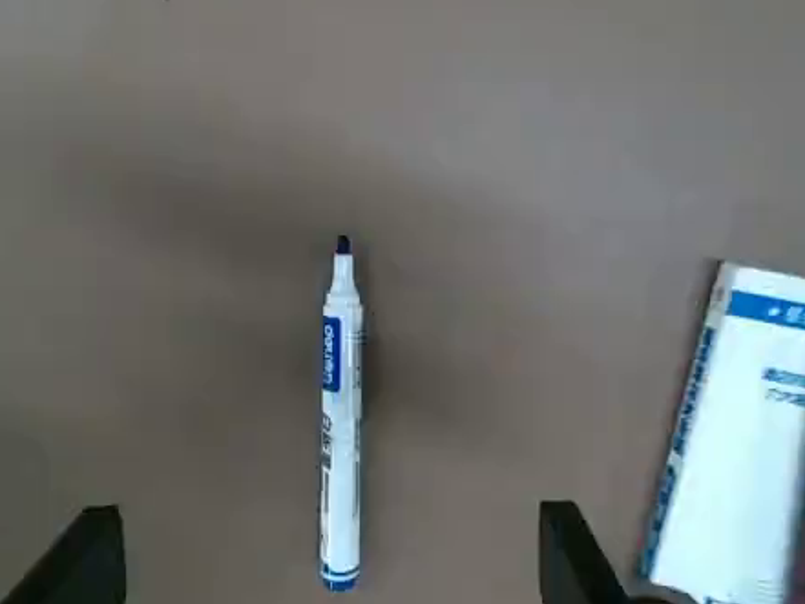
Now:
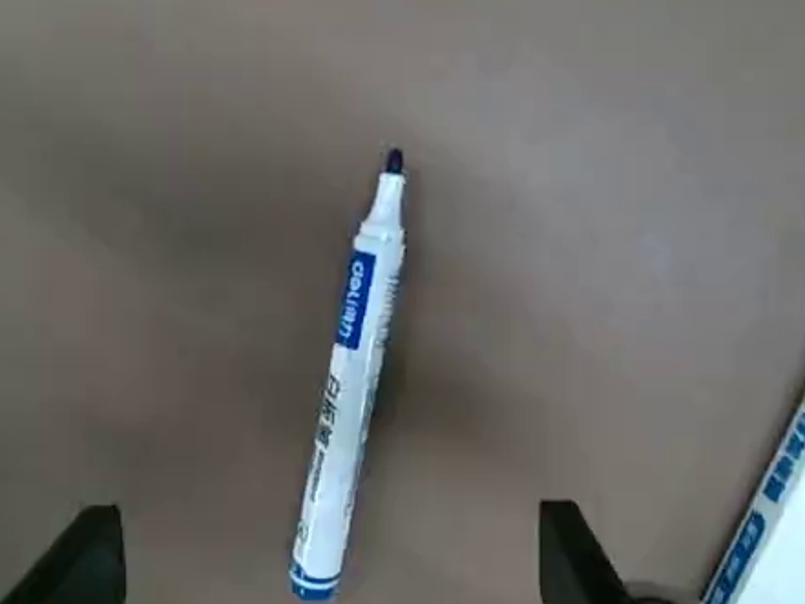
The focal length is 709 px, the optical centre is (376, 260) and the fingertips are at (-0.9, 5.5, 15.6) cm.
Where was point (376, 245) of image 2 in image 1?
[340, 311]
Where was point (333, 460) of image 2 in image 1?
[336, 480]
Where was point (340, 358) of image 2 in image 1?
[328, 400]
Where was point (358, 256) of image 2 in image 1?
[327, 321]
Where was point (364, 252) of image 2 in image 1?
[331, 317]
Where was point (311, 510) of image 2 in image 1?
[327, 519]
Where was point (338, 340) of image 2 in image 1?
[323, 386]
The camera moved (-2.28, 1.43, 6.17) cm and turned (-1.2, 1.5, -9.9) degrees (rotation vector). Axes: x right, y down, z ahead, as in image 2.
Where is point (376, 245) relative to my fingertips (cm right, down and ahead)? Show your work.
In image 1: (340, 311)
Lens distortion: small
Corrected for the turn = (340, 311) rotated by (1.2, -1.5, 9.9) degrees = (315, 288)
Parallax in x = 315 - 376 = -61 px
Pixels from centre = 315 - 376 = -61 px
Depth = (focal length · move right - pixels from centre · move ahead) / parallax = (709 · (-2.28) - (-61) · 6.17) / (-61) = (-1616.52 - (-376.37)) / (-61) = -1240.15 / (-61) = 20.3 cm
Right of the camera = (x - centre x) · depth / focal length = (376 - 376) · 20.3 / 709 = 0.0 cm
Down from the camera = (y - centre y) · depth / focal length = (245 - 260) · 20.3 / 709 = -0.4 cm
Offset = (right, down, depth) - fingertips = (0.0, -0.4, 20.3) - (-0.9, 5.5, 15.6) = (0.9, -5.9, 4.7) cm
Would the fingertips close on that exact spot? no
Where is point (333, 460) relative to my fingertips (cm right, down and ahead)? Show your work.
In image 1: (336, 480)
Lens distortion: small
Corrected for the turn = (336, 480) rotated by (1.2, -1.5, 9.9) degrees = (282, 453)
Parallax in x = 282 - 333 = -51 px
Pixels from centre = 282 - 376 = -94 px
Depth = (focal length · move right - pixels from centre · move ahead) / parallax = (709 · (-2.28) - (-94) · 6.17) / (-51) = (-1616.52 - (-579.98)) / (-51) = -1036.54 / (-51) = 20.3 cm
Right of the camera = (x - centre x) · depth / focal length = (333 - 376) · 20.3 / 709 = -1.2 cm
Down from the camera = (y - centre y) · depth / focal length = (460 - 260) · 20.3 / 709 = 5.7 cm
Offset = (right, down, depth) - fingertips = (-1.2, 5.7, 20.3) - (-0.9, 5.5, 15.6) = (-0.3, 0.2, 4.7) cm
Would the fingertips close on that exact spot? no
